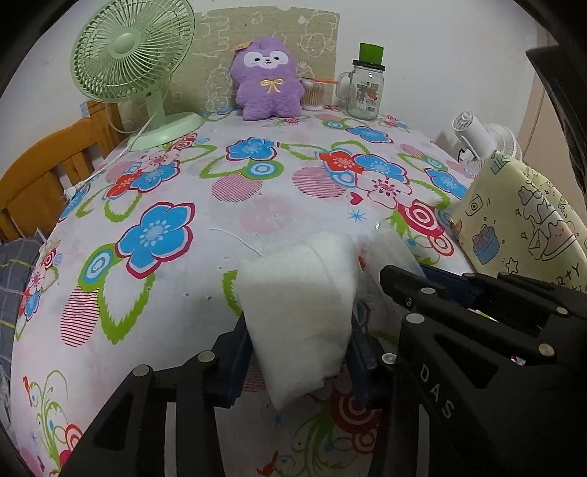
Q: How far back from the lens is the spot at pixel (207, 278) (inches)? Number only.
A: 6.0
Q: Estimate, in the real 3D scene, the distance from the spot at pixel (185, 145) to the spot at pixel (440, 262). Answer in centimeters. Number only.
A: 38.8
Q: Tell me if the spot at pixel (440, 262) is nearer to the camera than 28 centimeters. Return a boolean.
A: True
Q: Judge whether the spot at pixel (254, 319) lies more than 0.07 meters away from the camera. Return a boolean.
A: True
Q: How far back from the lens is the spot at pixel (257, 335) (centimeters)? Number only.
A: 9.1
